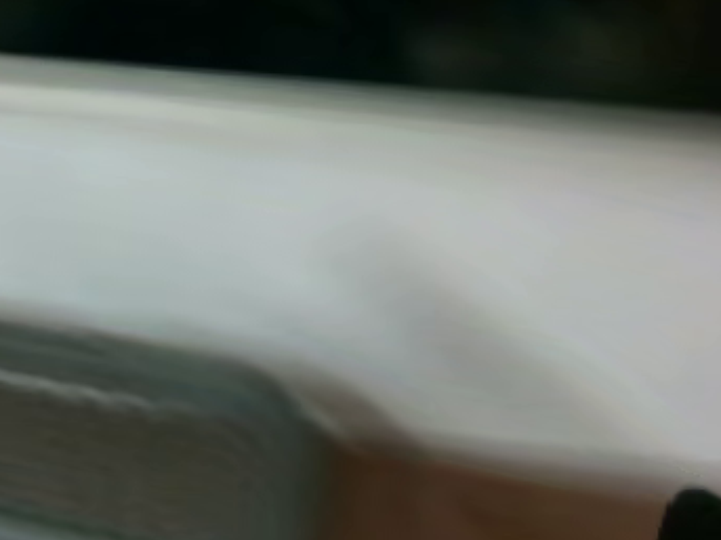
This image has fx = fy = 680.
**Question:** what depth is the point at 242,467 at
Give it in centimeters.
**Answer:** Approx. 49.2 centimeters.

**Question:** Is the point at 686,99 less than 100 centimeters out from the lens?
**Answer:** Yes.

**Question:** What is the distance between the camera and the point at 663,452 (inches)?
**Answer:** Approx. 29.3 inches.

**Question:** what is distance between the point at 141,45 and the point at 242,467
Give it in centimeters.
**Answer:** Approx. 34.4 centimeters.

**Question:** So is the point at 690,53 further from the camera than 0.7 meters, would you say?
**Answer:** No.

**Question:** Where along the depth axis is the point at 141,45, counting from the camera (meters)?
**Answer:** Approx. 0.543 meters.

